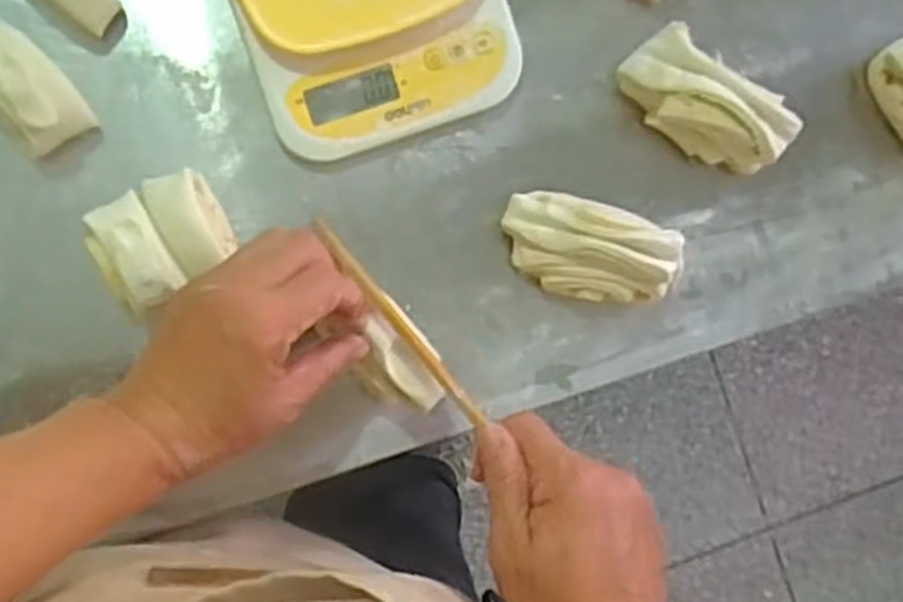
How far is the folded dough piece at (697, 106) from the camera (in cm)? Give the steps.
Edge pixels: (635, 50), (779, 158)
Actual size ≈ 10.4 cm
Size in the image = √((779 - 635)² + (158 - 50)²) = 180 px
Focal length ≈ 940 px
Distance from the camera = focal length · actual size / size in the image = 940 · 10.4 / 180 = 54.3 cm
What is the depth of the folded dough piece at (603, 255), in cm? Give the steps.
Edge pixels: (500, 225), (681, 270)
Actual size ≈ 10.6 cm
Size in the image = √((681 - 500)² + (270 - 225)²) = 187 px
Distance from the camera = focal length · actual size / size in the image = 940 · 10.6 / 187 = 53.3 cm
